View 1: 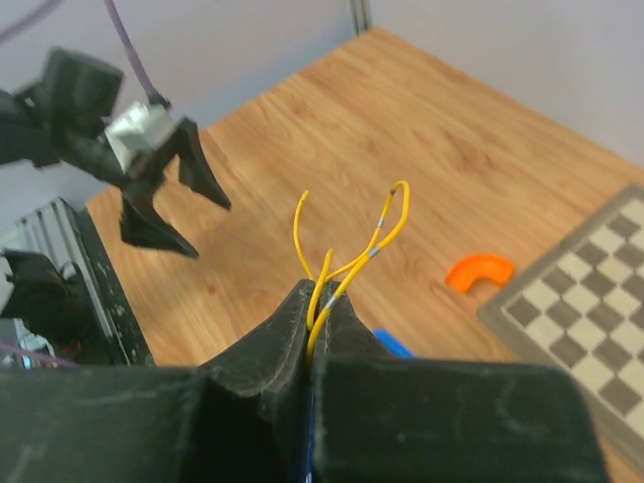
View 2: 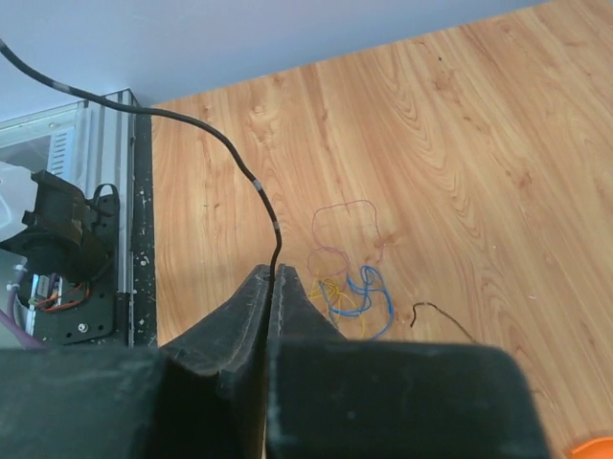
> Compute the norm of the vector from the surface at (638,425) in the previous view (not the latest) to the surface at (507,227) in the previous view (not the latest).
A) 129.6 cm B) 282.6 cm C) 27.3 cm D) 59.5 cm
C
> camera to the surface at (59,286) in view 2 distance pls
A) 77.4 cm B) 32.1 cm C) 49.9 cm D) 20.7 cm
C
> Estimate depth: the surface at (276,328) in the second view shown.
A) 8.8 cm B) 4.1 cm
A
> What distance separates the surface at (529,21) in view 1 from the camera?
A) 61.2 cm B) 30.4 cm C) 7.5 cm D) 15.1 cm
A
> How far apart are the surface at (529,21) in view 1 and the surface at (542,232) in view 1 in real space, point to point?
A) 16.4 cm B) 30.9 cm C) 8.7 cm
B
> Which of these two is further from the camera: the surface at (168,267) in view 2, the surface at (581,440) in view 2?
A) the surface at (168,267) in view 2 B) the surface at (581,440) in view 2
A
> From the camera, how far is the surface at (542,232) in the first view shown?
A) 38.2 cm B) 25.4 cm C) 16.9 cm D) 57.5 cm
D
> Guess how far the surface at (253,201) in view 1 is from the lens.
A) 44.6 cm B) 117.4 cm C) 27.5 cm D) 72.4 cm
D
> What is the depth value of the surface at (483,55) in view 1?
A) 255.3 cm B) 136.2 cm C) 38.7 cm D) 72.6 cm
D
